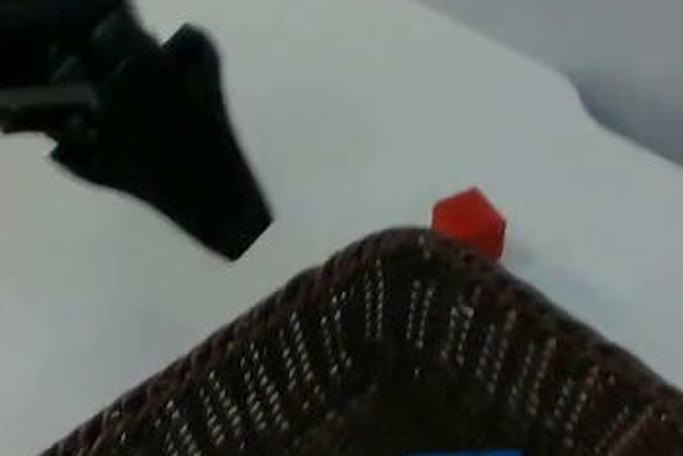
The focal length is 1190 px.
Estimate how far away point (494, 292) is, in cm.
54.5
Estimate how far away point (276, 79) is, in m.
0.766
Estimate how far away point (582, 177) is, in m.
0.698
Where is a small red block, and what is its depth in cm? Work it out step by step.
Pixel: (464, 216)
Edge pixels: (441, 201), (504, 233)
Apparent span = sqrt((504 - 441)**2 + (233 - 201)**2) = 71 px
Physical span ~ 3.7 cm
Depth = focal length * physical span / apparent span = 1190 * 3.7 / 71 = 62.0 cm
